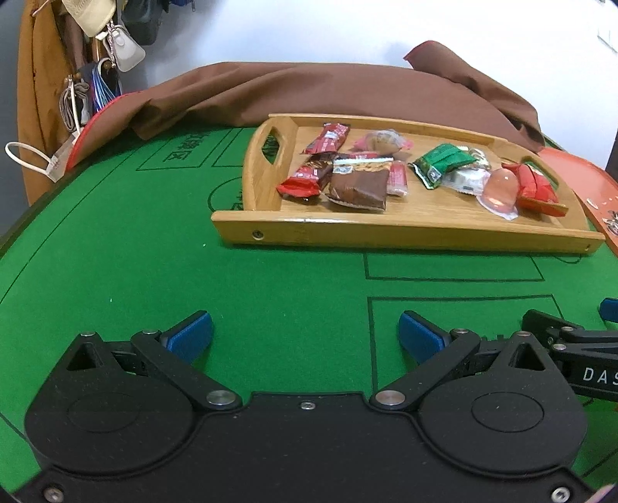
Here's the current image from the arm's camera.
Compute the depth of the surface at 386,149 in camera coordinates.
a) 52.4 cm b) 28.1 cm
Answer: b
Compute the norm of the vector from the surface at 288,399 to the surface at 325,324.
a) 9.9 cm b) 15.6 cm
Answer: a
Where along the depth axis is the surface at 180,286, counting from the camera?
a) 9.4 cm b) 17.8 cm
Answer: b
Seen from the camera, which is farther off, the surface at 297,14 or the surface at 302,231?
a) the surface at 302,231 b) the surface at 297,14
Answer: b
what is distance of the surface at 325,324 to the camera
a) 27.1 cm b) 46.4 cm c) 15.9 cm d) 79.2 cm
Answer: c
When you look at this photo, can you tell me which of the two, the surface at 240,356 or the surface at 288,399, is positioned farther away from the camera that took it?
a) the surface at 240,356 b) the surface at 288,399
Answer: a
